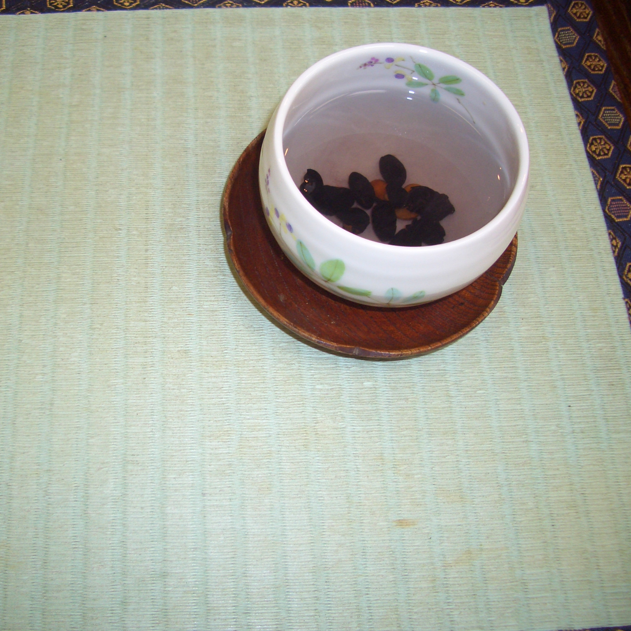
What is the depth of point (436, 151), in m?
0.30
